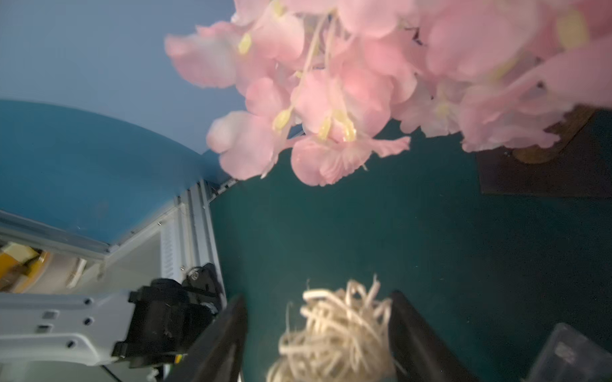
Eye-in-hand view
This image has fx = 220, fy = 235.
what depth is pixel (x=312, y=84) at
Roughly 8.3 cm
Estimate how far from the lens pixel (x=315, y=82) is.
Roughly 8.3 cm
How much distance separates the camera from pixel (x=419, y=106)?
Roughly 9.3 cm
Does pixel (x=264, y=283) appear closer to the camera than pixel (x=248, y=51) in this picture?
No
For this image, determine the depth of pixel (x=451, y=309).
Roughly 28.7 cm
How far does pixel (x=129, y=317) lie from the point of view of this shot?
Roughly 27.4 cm
